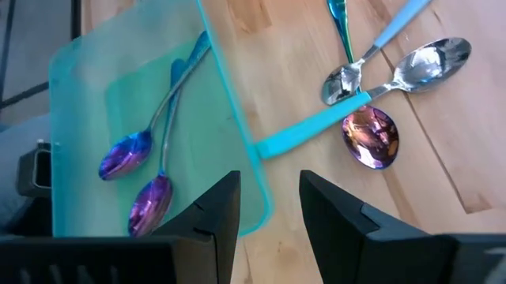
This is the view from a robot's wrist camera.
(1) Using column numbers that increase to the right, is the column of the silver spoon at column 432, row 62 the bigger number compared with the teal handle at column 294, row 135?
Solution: yes
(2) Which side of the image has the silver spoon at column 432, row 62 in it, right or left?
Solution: right
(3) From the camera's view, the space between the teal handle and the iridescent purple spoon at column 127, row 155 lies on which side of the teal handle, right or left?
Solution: left
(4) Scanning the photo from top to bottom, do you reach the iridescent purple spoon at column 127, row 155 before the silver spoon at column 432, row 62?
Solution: no
